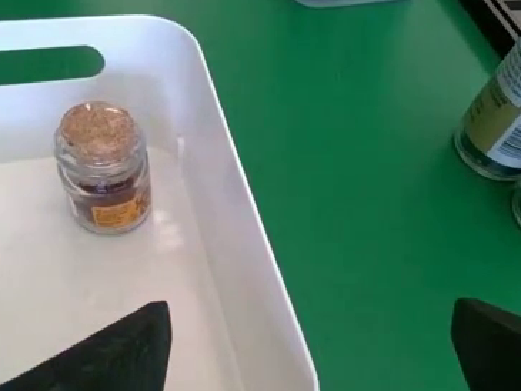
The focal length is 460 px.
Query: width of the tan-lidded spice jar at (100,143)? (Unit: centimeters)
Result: 3.8
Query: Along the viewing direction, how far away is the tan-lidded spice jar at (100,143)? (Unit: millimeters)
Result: 196
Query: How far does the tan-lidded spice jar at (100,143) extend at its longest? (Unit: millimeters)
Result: 62
